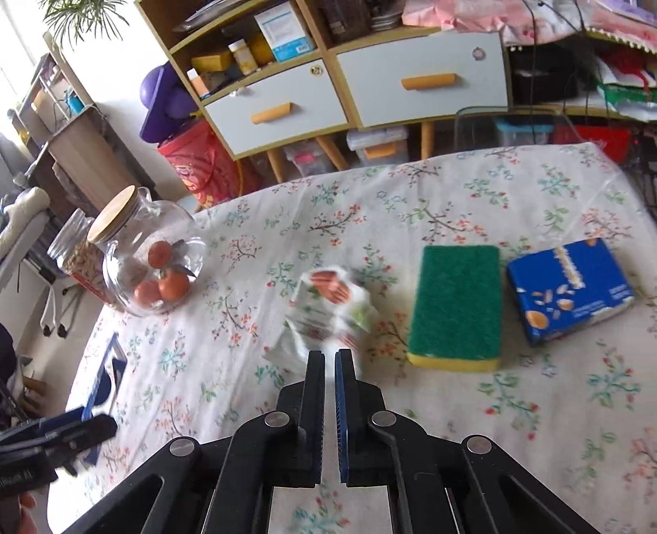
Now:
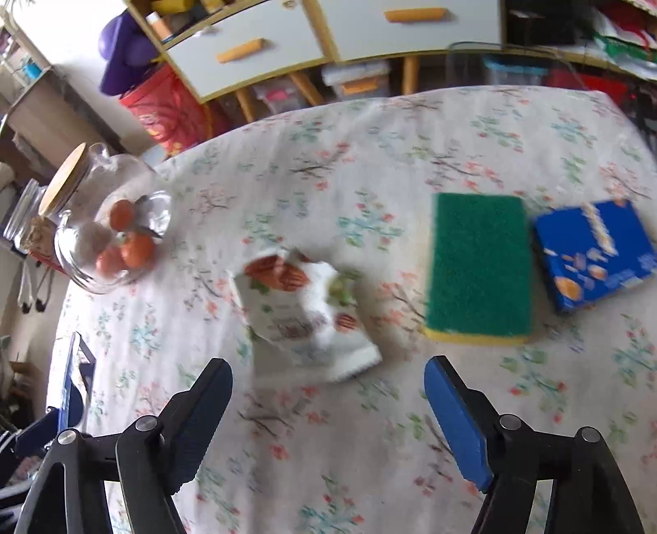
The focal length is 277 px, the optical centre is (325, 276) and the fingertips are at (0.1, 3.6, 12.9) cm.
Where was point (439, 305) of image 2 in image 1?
[420, 335]
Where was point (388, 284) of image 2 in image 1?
[384, 322]
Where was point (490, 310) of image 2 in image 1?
[463, 339]
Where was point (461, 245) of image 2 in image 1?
[442, 286]
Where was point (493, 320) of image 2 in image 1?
[466, 347]
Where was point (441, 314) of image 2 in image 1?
[421, 342]
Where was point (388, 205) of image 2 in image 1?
[388, 258]
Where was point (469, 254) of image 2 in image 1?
[449, 294]
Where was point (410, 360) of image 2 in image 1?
[398, 384]
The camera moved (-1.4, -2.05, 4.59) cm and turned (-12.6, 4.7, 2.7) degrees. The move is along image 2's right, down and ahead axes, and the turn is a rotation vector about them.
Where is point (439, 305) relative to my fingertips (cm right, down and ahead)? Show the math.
Same point in image 1: (420, 335)
Lens distortion: small
Without the rotation = (420, 335) rotated by (12.6, -4.7, -2.7) degrees = (395, 269)
Disparity in x = 395 - 439 = -44 px
Pixels from centre = 395 - 325 = 70 px
Depth = (focal length * move right - pixels from centre * move ahead) / disparity = (277 * (-1.4) - 70 * 4.59) / (-44) = (-387.8 - 321.3) / (-44) = -709.1 / (-44) = 16.1 cm
Right of the camera ≈ 7.1 cm
Down from the camera ≈ 1.8 cm
Offset = (right, down, depth) - fingertips = (7.1, 1.8, 16.1) - (0.1, 3.6, 12.9) = (7.0, -1.8, 3.2) cm
Between the fingers? no
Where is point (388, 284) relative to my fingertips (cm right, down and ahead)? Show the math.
Same point in image 1: (384, 322)
Lens distortion: small
Without the rotation = (384, 322) rotated by (12.6, -4.7, -2.7) degrees = (361, 258)
Disparity in x = 361 - 388 = -27 px
Pixels from centre = 361 - 325 = 36 px
Depth = (focal length * move right - pixels from centre * move ahead) / disparity = (277 * (-1.4) - 36 * 4.59) / (-27) = (-387.8 - 165.24) / (-27) = -553.04 / (-27) = 20.5 cm
Right of the camera ≈ 4.8 cm
Down from the camera ≈ 0.5 cm
Offset = (right, down, depth) - fingertips = (4.8, 0.5, 20.5) - (0.1, 3.6, 12.9) = (4.7, -3.1, 7.6) cm
Between the fingers? no
